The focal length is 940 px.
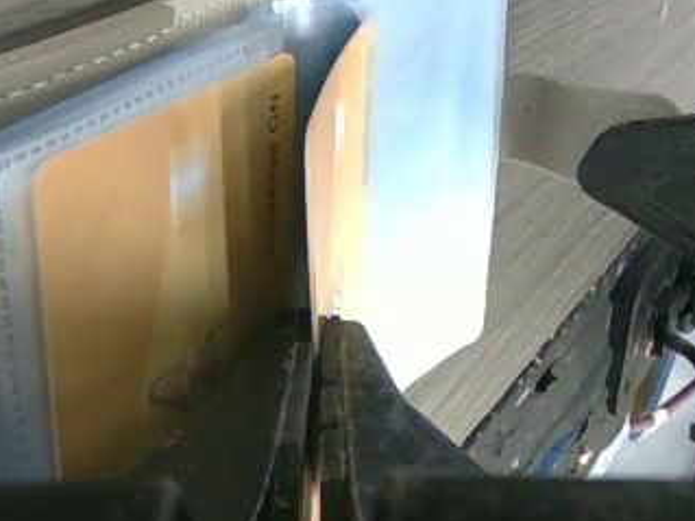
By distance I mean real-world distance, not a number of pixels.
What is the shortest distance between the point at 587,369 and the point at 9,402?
310 mm

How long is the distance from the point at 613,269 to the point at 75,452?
0.30 m

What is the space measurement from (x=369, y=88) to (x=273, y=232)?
3.6 cm

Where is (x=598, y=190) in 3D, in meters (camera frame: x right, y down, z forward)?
(0.053, -0.015, 0.200)

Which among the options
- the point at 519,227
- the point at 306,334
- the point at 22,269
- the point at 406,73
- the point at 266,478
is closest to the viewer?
the point at 266,478

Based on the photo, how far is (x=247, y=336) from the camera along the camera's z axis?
14.4 centimetres

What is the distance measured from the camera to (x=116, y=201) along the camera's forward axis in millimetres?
115

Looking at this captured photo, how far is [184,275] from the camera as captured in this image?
0.13 meters

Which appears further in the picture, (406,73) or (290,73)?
(406,73)

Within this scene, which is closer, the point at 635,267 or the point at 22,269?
the point at 22,269

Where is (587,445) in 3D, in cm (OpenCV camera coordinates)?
(10.0, 7.7, 39.9)

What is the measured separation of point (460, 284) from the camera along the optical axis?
0.690ft

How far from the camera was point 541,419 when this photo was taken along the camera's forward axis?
1.141 ft

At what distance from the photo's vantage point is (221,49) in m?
0.13

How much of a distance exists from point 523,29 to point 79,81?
0.15 m

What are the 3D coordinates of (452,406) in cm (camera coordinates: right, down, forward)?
(2.9, 4.0, 26.4)

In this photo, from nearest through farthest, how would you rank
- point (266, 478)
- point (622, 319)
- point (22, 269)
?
point (266, 478) → point (22, 269) → point (622, 319)

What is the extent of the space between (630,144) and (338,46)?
7.4 cm

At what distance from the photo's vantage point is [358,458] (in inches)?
3.53

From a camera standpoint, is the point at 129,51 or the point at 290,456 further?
the point at 129,51

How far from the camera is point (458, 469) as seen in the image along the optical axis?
0.286 feet

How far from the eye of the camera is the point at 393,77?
0.17m

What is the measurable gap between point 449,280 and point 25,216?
116mm
